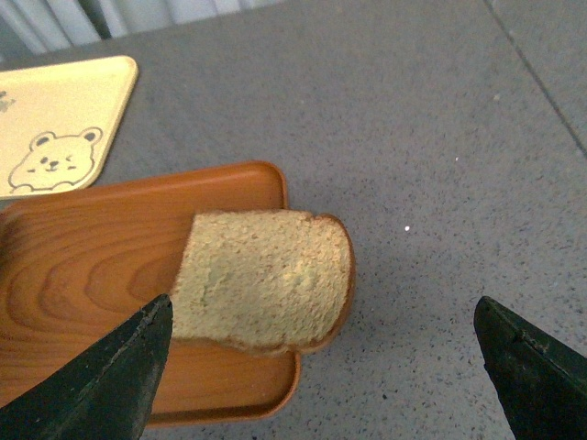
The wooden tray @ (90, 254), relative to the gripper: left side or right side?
Left
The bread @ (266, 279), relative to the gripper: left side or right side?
Left
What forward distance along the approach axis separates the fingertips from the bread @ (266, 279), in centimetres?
~13.4 centimetres
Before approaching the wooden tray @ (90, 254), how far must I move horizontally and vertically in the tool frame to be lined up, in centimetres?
Left by 19.7 centimetres, down by 12.3 centimetres
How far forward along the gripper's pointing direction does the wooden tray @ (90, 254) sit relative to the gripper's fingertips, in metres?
~0.201 metres
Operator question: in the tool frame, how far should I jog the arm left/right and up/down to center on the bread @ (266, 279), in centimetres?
Left by 2.8 centimetres, down by 9.8 centimetres
